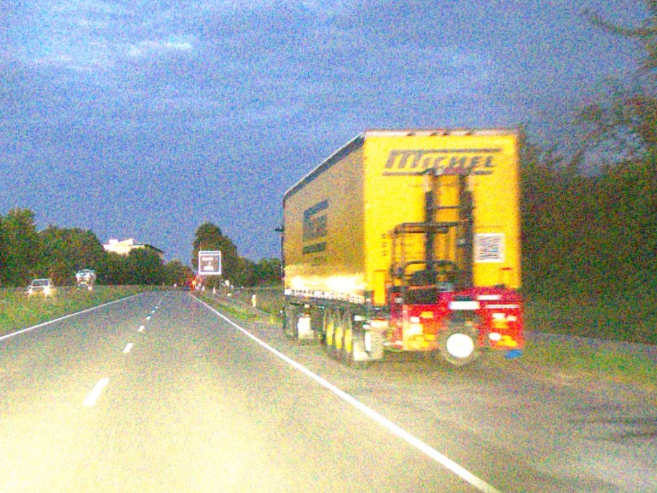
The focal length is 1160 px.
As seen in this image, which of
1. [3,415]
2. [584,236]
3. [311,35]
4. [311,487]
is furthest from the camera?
[584,236]

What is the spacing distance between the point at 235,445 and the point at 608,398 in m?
6.85

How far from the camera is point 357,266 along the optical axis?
19798 mm

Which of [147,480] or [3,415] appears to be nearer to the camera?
[147,480]

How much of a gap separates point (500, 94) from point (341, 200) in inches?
157

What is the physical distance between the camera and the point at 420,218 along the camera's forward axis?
19.6 metres

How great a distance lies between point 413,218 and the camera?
19.6 meters

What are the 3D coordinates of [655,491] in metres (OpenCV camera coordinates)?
(2.47, 1.78, 9.09)

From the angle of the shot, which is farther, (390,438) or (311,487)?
(390,438)

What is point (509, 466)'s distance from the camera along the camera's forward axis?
10.2 m

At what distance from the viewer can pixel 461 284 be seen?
19.2 meters

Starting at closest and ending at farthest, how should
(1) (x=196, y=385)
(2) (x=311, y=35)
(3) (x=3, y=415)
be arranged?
(3) (x=3, y=415) < (1) (x=196, y=385) < (2) (x=311, y=35)

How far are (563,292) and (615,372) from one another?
23624 millimetres

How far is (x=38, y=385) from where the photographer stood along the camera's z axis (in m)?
16.5

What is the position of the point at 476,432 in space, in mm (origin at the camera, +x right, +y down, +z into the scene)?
(1566, 1887, 12531)

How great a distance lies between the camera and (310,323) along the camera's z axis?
2909cm

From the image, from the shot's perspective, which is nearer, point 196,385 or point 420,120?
point 196,385

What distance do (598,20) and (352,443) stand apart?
14338 millimetres

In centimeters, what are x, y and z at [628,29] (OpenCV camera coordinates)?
(608, -422, 2461)

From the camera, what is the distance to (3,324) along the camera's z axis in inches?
1346

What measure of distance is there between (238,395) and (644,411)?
526 cm

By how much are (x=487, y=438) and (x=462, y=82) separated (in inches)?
341

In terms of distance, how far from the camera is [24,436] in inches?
434
